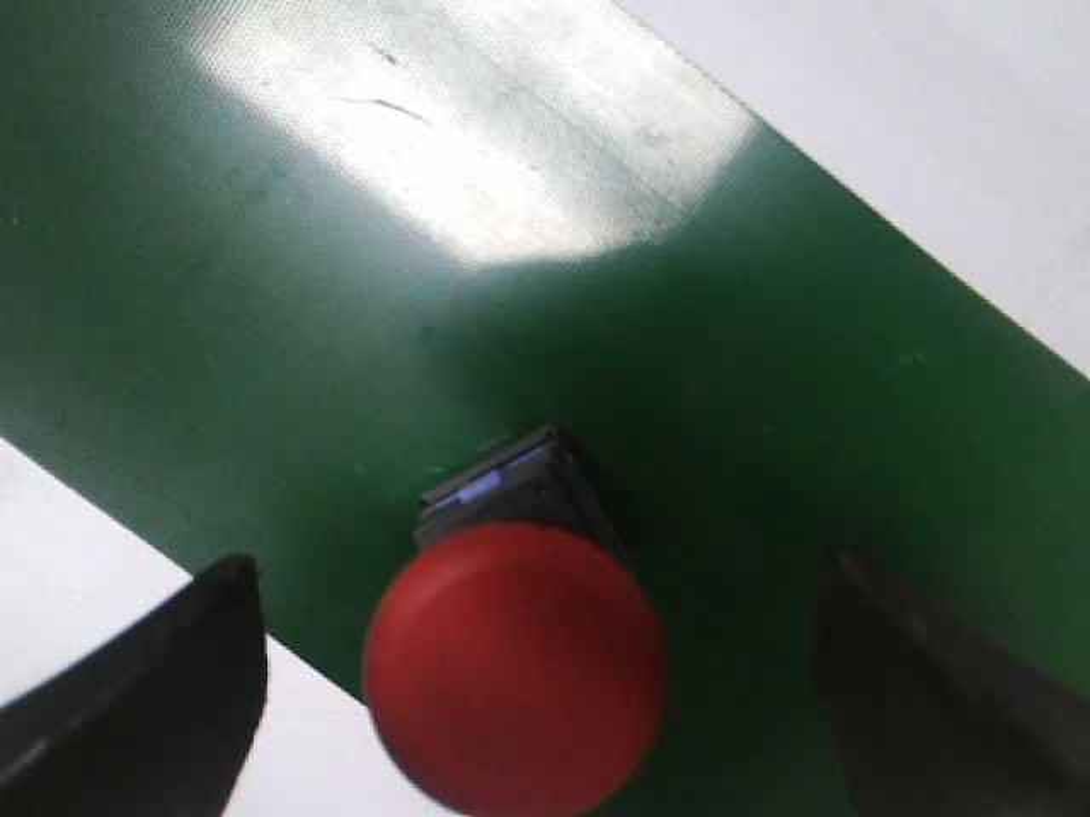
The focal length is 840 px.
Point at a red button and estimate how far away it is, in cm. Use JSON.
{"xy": [516, 673], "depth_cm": 10.9}
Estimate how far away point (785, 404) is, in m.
0.173
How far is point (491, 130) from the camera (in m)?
0.171
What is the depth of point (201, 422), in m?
0.180
